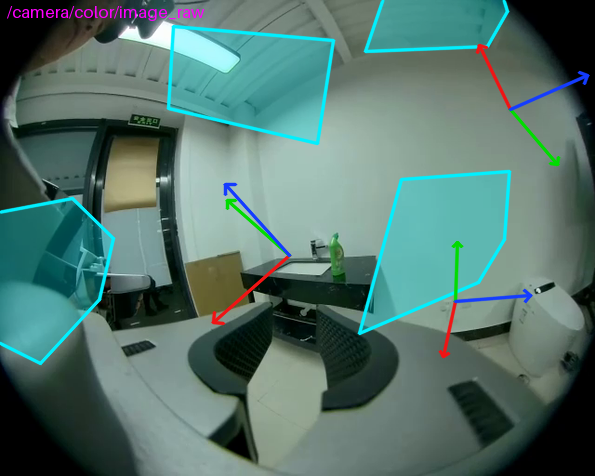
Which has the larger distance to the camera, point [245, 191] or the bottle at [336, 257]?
Point [245, 191]
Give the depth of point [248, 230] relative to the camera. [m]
1.40 meters
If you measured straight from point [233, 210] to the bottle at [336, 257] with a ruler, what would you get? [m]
1.27 meters
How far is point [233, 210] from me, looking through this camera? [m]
1.50 meters
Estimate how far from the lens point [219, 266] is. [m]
1.27 meters
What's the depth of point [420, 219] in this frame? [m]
0.77 meters
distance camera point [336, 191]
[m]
1.08 meters
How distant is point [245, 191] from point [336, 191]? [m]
0.89 meters
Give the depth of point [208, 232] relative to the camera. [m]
1.24 meters
